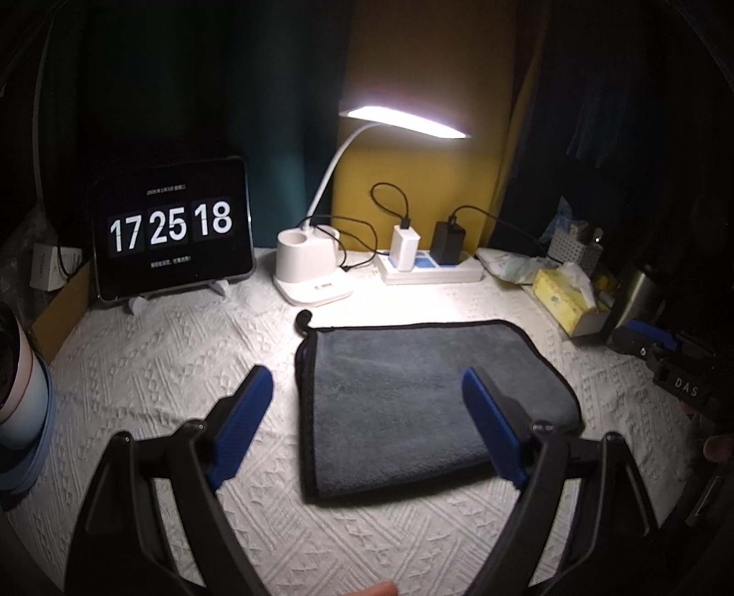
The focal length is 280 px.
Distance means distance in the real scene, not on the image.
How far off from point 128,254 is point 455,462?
0.451 metres

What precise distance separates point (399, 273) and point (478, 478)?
309mm

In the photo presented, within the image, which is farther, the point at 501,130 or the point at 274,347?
the point at 501,130

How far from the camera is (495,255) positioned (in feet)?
1.605

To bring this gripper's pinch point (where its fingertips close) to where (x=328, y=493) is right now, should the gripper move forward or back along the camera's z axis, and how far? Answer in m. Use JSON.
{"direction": "forward", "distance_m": 0.037}

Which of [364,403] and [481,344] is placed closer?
[364,403]

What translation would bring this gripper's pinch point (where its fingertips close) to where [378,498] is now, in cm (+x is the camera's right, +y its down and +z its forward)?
(1.1, 12.4, 4.7)

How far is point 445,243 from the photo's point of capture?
0.433 metres

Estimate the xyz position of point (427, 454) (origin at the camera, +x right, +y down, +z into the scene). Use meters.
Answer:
(0.050, 0.126, 0.193)

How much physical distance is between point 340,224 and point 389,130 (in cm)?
17.5

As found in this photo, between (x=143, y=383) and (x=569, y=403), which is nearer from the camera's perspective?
(x=143, y=383)

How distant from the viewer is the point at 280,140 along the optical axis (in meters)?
0.351

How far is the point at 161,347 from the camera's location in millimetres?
256

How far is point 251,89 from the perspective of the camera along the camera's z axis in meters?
0.292

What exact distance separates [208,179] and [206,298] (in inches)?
6.68

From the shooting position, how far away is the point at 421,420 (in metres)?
0.231

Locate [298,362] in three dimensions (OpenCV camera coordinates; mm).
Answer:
(-69, 70, 281)

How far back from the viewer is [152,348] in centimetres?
25.1

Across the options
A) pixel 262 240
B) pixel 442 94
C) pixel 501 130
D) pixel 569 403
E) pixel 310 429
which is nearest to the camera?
pixel 310 429

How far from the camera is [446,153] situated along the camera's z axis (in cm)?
38.1

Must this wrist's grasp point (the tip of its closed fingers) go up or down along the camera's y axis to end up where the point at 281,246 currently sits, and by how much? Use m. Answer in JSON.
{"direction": "up", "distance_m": 0.099}

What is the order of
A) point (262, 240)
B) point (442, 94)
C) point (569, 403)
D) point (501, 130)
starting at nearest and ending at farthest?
point (569, 403), point (442, 94), point (501, 130), point (262, 240)

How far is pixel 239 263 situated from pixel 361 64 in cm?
33.4

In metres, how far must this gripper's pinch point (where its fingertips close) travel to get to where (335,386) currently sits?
0.129

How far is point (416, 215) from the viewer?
0.453 metres

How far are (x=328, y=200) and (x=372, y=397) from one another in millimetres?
320

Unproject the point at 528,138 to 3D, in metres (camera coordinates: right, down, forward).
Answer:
(1.319, -1.259, 1.714)
